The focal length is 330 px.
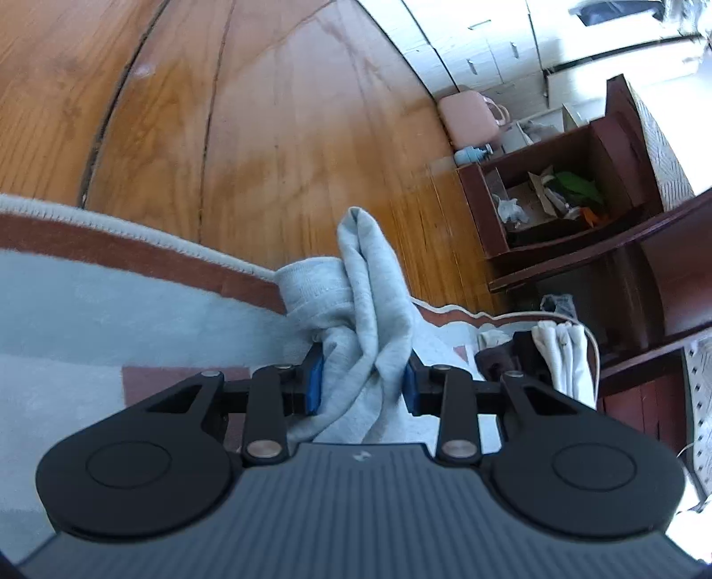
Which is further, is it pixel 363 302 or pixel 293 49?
pixel 293 49

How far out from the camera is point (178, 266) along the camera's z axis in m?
0.13

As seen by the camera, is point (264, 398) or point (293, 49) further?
point (293, 49)

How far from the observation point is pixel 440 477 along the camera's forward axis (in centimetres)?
5.6

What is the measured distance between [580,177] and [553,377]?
0.99m

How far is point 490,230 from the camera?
0.99 m

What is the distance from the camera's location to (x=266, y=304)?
0.537ft

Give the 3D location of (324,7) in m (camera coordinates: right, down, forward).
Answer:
(-0.063, -0.505, 0.439)

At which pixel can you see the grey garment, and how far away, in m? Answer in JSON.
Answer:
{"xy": [369, 311], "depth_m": 0.133}

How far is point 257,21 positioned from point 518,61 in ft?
4.07

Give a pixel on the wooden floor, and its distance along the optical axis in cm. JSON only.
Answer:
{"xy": [266, 133], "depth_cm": 21.3}

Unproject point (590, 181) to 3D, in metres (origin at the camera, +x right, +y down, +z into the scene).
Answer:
(0.896, -0.410, 1.016)

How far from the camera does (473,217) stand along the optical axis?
1023 mm

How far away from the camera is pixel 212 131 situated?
167 mm

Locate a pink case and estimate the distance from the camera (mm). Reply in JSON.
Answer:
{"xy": [469, 116], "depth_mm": 1153}

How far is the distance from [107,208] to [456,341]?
44.5cm

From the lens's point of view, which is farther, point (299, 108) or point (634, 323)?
point (634, 323)

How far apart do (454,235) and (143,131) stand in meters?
0.60

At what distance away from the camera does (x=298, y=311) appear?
0.14 metres

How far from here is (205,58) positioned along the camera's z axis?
17.0 centimetres
